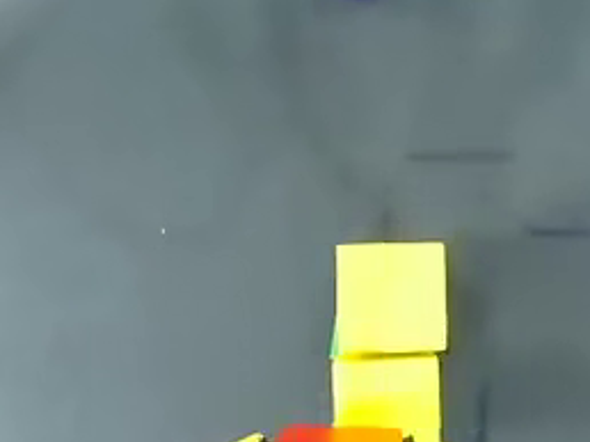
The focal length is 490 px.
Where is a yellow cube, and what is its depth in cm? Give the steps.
Position in the image: (392, 282)
Edges: (392, 243), (392, 353)
Apparent span = 353 - 243 = 110 px
Actual span ≈ 3.0 cm
Distance = focal length * actual span / apparent span = 490 * 3.0 / 110 = 13.4 cm
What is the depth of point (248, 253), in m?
0.226
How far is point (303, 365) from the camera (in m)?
0.221
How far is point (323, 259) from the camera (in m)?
0.223
